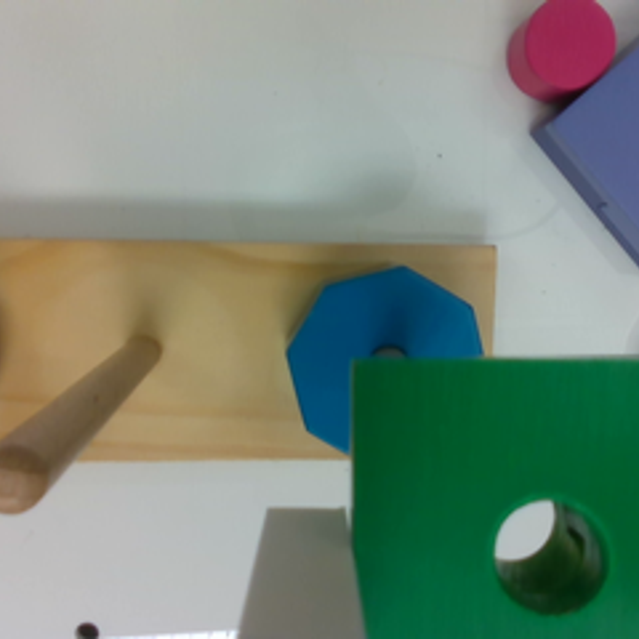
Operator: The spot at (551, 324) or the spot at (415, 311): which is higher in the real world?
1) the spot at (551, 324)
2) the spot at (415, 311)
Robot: 2
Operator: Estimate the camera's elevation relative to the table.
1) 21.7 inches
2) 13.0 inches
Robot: 2
